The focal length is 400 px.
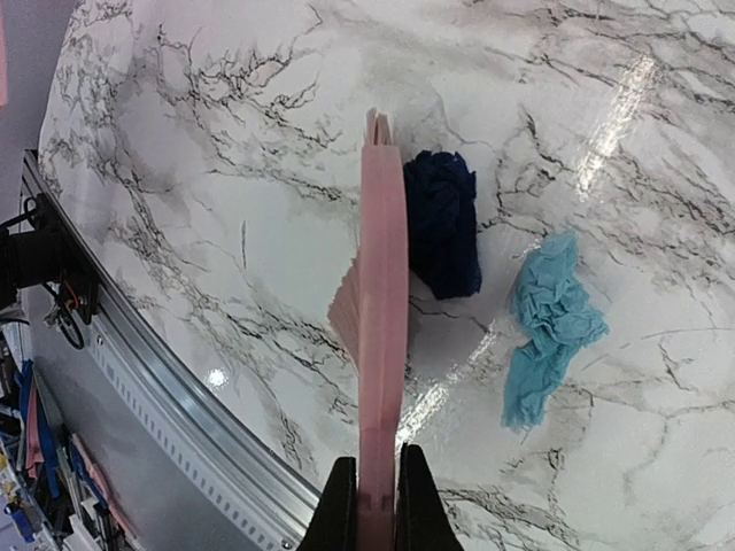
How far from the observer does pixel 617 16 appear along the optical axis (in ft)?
0.379

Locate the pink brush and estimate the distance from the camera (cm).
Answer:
[381,288], 7.8 cm

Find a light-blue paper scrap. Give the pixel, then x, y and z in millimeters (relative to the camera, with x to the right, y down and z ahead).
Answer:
[549, 326], at (76, 21, 143)

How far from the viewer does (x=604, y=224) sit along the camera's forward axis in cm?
13.8

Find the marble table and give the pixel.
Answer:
(230,138)

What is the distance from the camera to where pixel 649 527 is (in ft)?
0.455

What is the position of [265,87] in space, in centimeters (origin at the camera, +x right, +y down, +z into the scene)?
(-5.2, -10.4, 20.2)

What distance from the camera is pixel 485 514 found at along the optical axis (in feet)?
0.603

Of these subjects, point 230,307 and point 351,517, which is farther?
point 230,307

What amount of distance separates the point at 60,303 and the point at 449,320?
1.385 ft

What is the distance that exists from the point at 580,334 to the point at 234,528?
1.133 feet

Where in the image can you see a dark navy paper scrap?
[443,224]

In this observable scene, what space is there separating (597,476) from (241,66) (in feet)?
0.974

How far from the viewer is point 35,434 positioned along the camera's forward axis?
46.7 cm

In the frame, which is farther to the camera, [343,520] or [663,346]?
[663,346]

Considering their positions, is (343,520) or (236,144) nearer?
(343,520)

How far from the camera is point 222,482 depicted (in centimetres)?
29.9

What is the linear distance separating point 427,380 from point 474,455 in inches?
1.89

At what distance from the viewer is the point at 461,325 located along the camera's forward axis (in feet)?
0.572

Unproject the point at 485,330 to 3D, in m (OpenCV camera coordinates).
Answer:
(0.057, 0.026, 0.170)

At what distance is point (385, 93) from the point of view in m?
0.171
